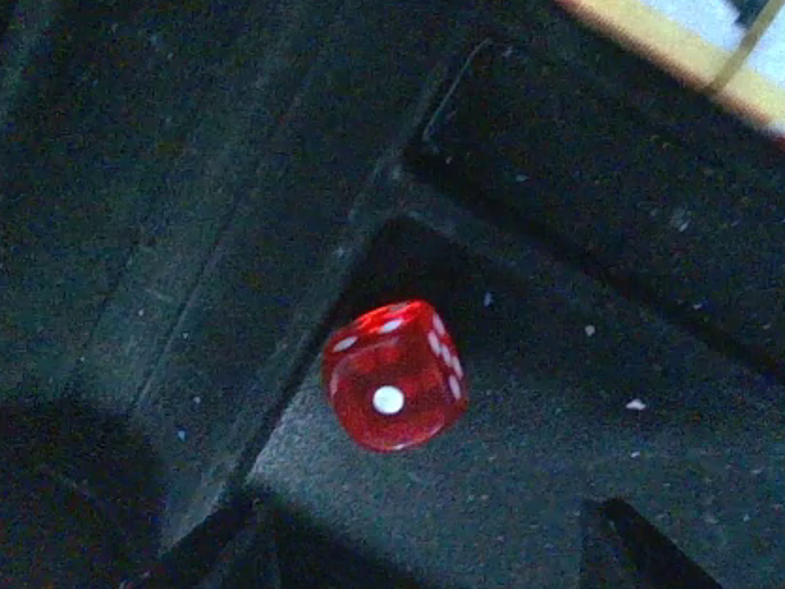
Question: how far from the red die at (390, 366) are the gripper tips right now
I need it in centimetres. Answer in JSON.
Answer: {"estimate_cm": 2}

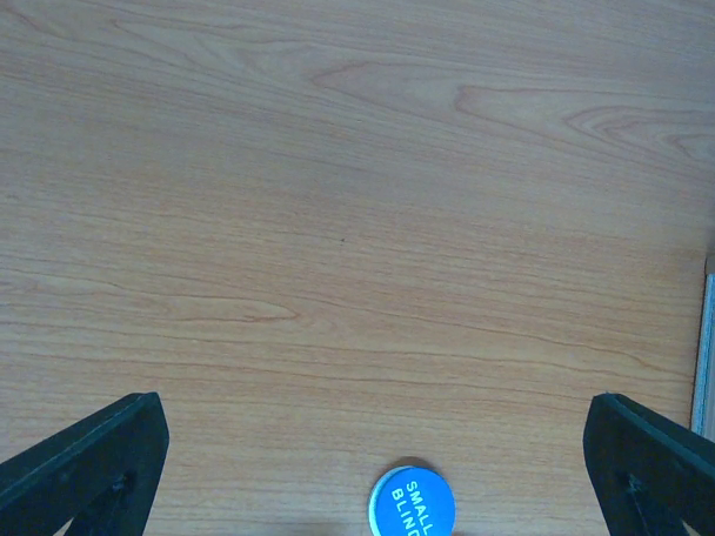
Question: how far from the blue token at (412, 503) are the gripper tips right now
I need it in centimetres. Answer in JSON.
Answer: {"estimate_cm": 20}

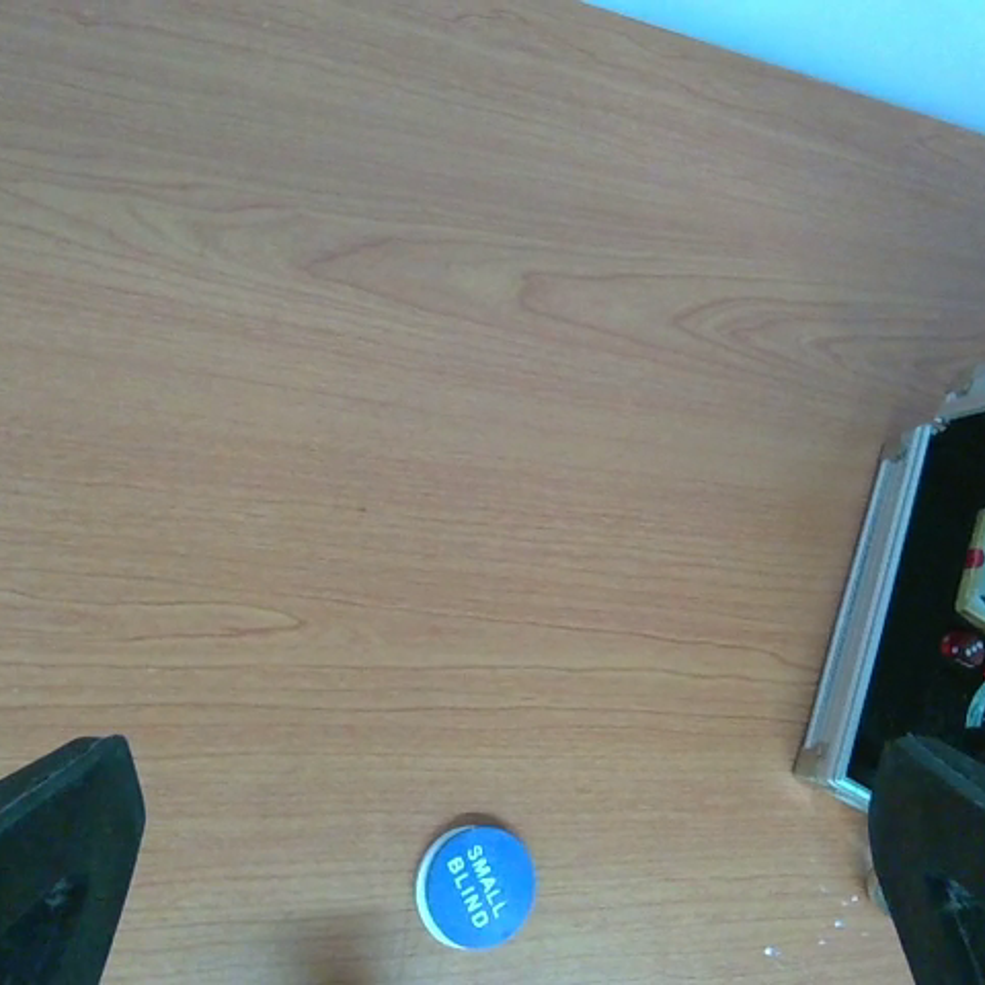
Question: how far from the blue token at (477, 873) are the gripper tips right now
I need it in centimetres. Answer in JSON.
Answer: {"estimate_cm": 26}

